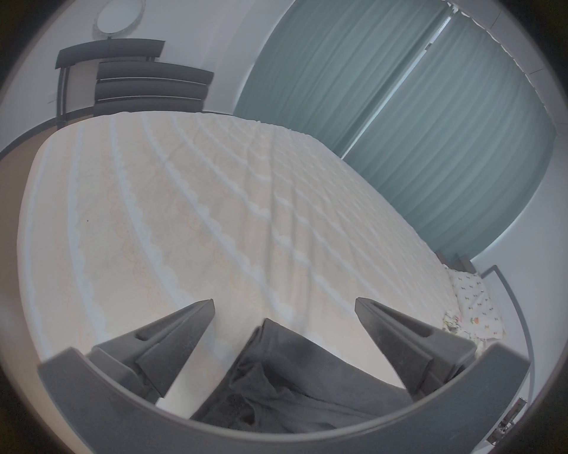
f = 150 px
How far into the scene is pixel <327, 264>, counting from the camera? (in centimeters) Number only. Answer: 24.1
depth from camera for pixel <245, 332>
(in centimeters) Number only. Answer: 12.3
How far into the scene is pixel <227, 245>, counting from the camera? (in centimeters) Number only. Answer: 17.4
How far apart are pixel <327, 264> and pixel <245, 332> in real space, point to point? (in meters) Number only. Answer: 0.163
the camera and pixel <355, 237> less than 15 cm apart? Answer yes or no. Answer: No
